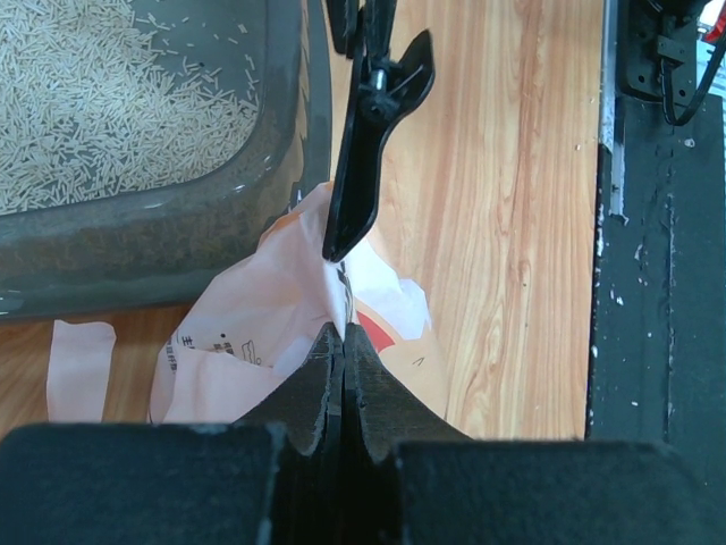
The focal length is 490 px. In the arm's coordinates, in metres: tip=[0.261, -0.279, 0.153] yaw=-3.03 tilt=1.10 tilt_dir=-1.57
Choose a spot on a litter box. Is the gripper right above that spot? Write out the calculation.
Litter box: at (85, 250)
Going straight down, the gripper lands at: (292, 354)
Error right in the image ≈ -0.089 m
Error up in the image ≈ 0.033 m
Image right, in the arm's axes = (cos(yaw), sin(yaw)) = (cos(-3.03), sin(-3.03)) = (-0.994, -0.111)
Image up, in the arm's axes = (-sin(yaw), cos(yaw)) = (0.111, -0.994)
Move = error right * image right + error up * image up = -0.089 * (-0.994, -0.111) + 0.033 * (0.111, -0.994) = (0.092, -0.023) m
Target = tip + move = (0.261, -0.279) + (0.092, -0.023) = (0.353, -0.302) m
Length of the move = sqrt(0.092^2 + (-0.023)^2) = 0.095 m
Lined up (within 0.02 m)? 0.095 >= 0.02, so no
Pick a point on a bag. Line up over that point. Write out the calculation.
Bag: at (255, 307)
Going straight down, the gripper lands at: (292, 354)
Error right in the image ≈ -0.026 m
Error up in the image ≈ 0.013 m
Image right, in the arm's axes = (cos(yaw), sin(yaw)) = (cos(-3.03), sin(-3.03)) = (-0.994, -0.111)
Image up, in the arm's axes = (-sin(yaw), cos(yaw)) = (0.111, -0.994)
Move = error right * image right + error up * image up = -0.026 * (-0.994, -0.111) + 0.013 * (0.111, -0.994) = (0.027, -0.010) m
Target = tip + move = (0.261, -0.279) + (0.027, -0.010) = (0.288, -0.289) m
Length of the move = sqrt(0.027^2 + (-0.010)^2) = 0.029 m
Already lined up (within 0.02 m)? 0.029 >= 0.02, so no
